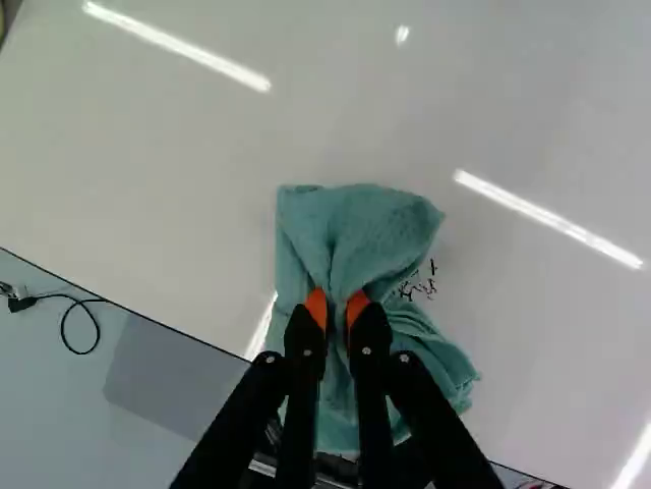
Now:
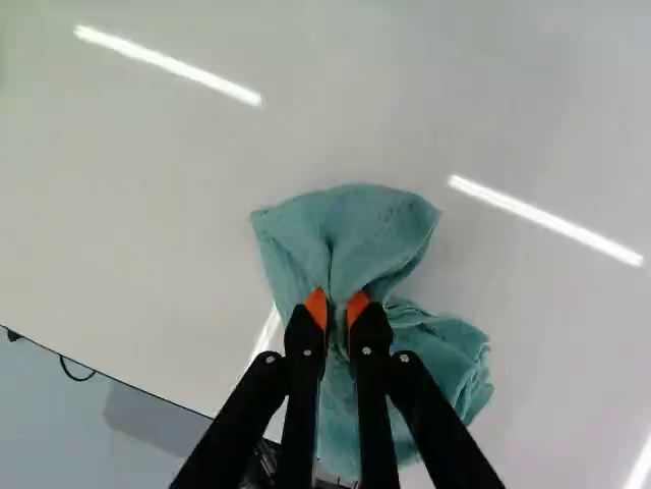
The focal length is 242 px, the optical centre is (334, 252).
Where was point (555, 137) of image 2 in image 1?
[595, 80]
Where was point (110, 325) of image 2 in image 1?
[129, 254]
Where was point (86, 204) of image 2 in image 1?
[111, 126]
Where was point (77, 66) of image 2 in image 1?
out of view
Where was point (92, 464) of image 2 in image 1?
[88, 438]
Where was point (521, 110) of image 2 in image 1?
[562, 51]
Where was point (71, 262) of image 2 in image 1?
[92, 187]
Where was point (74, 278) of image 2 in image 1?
[94, 204]
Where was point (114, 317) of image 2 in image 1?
[134, 245]
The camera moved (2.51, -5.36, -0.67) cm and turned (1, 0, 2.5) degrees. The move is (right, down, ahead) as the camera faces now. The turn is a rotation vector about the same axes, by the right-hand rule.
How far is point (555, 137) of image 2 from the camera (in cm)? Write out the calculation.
Same point in image 1: (595, 80)
Lens distortion: too large to triangulate
Estimated depth ≈ 20.7 cm
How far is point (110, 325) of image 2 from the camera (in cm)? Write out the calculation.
Same point in image 1: (129, 254)
Lens distortion: small
With the camera's turn undone = (129, 254) rotated by (-1, 0, -2.5) degrees = (129, 267)
Disparity in y = 267 - 325 = -58 px
Pixels from centre = 267 - 252 = 15 px
Depth = (focal length * move down - pixels from centre * move ahead) / disparity = (242 * (-5.36) - 15 * (-0.67)) / (-58) = (-1297.12 - (-10.05)) / (-58) = -1287.07 / (-58) = 22.2 cm
